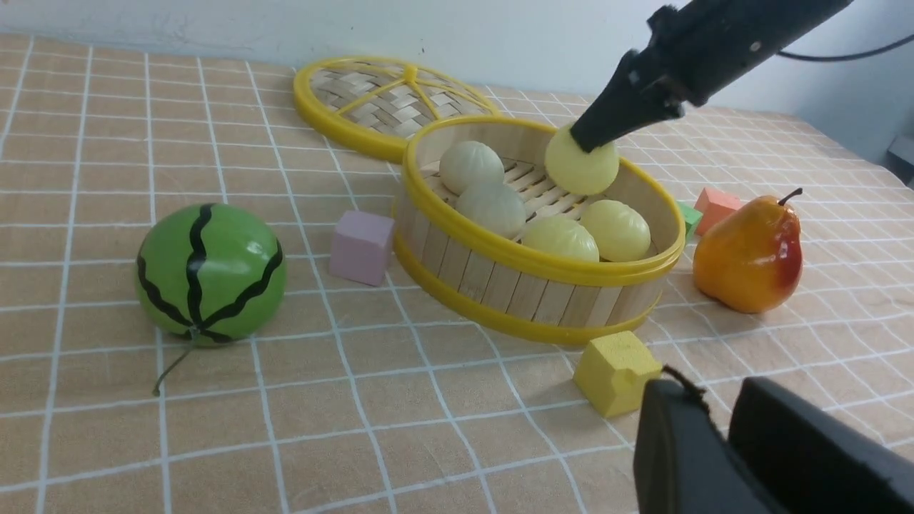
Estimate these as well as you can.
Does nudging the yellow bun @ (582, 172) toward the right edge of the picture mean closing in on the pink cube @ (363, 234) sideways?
no
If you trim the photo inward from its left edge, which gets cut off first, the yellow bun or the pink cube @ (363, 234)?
the pink cube
